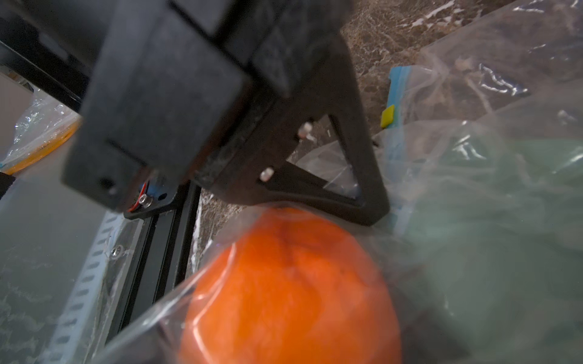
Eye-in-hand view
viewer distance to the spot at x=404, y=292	4 inches.
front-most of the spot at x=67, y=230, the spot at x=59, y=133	The spot at x=67, y=230.
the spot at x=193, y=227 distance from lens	7 inches.
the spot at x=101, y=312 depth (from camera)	6 inches.
